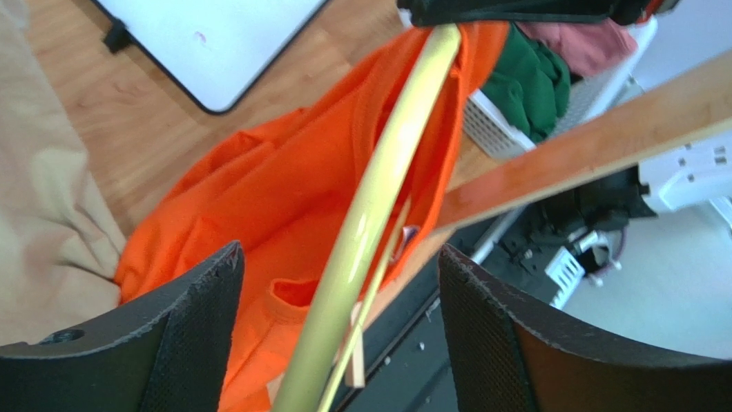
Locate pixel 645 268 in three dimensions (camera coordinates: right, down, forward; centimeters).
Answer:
(39.6, 8.9, 65.6)

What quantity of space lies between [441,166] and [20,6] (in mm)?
333

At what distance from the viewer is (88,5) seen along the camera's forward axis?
466 millimetres

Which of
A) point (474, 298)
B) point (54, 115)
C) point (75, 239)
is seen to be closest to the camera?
point (474, 298)

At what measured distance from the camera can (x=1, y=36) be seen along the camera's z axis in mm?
239

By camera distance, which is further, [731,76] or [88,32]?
[88,32]

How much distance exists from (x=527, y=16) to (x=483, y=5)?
0.072 ft

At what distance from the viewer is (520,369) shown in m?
0.082

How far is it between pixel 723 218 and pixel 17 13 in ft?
3.109

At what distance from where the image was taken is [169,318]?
0.085 metres

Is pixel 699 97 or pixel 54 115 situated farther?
pixel 54 115

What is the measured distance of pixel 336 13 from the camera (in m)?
0.581

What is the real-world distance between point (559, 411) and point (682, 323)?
733 mm

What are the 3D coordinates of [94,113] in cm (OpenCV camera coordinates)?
(-28.1, -9.6, 44.5)

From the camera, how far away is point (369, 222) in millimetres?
136

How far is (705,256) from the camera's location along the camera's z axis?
707mm

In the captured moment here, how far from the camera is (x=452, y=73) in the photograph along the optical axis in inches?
6.67

